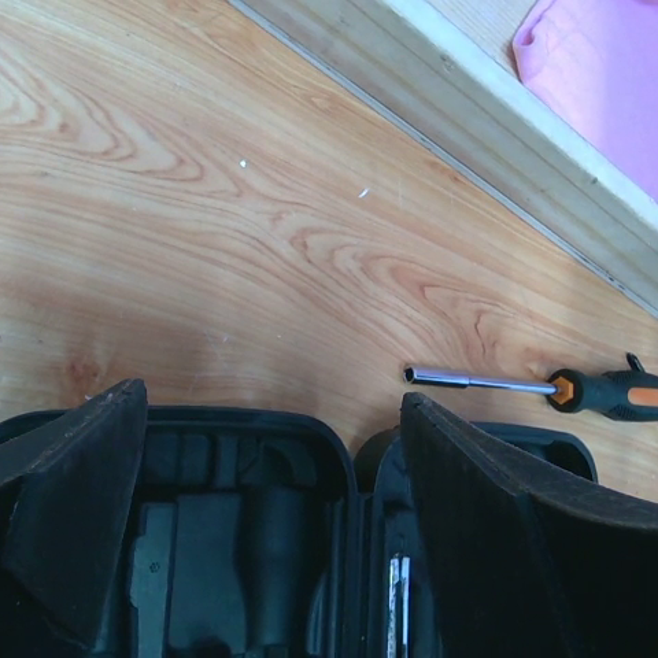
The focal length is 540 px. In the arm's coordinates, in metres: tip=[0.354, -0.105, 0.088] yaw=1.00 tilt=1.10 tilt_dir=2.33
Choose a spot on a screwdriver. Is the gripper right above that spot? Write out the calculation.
Screwdriver: at (632, 396)
Going straight down, the gripper lands at: (217, 404)
Gap right in the image ~ 0.249 m
Gap up in the image ~ 0.014 m
Image right, in the arm's axes = (cos(yaw), sin(yaw)) = (cos(1.00), sin(1.00)) = (0.540, 0.841)
Image up, in the arm's axes = (-sin(yaw), cos(yaw)) = (-0.841, 0.540)
Move = gap right * image right + gap up * image up = 0.249 * (0.540, 0.841) + 0.014 * (-0.841, 0.540) = (0.123, 0.217) m
Goal = tip + move = (0.354, -0.105) + (0.123, 0.217) = (0.477, 0.112) m
Distance to move = sqrt(0.123**2 + 0.217**2) = 0.249 m
Lined up (within 0.02 m)? 0.249 >= 0.02, so no
